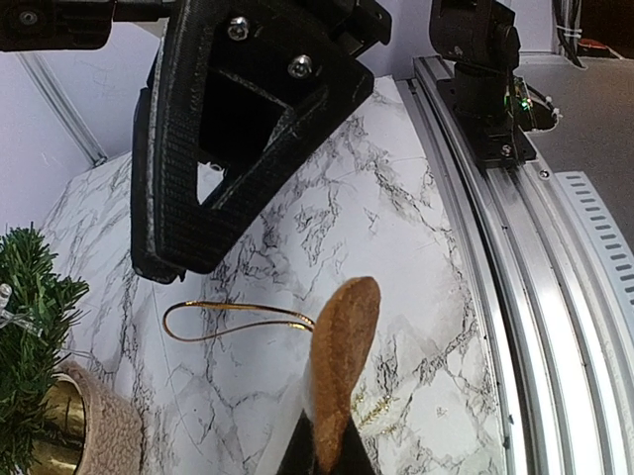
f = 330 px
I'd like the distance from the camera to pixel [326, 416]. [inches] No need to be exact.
3 in
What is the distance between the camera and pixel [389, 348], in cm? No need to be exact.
22 cm
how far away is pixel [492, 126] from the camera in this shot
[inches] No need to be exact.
13 in
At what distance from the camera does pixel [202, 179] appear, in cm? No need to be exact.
42 cm
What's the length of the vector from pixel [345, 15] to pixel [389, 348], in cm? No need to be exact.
20 cm
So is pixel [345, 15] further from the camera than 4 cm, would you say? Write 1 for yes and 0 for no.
1
